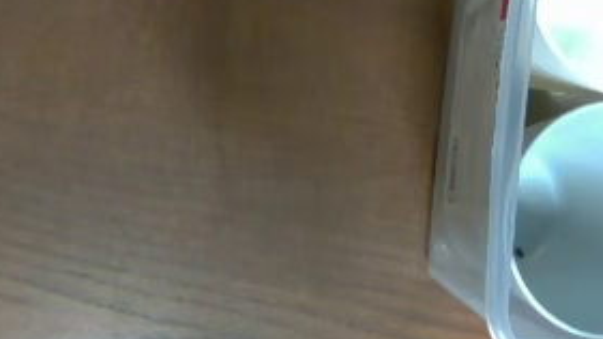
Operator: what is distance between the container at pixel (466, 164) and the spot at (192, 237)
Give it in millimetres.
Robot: About 117 mm.
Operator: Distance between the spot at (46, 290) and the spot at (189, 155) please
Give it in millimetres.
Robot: About 81 mm.
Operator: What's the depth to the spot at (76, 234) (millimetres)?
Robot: About 285 mm.
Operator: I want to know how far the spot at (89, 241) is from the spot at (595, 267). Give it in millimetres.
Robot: About 202 mm.
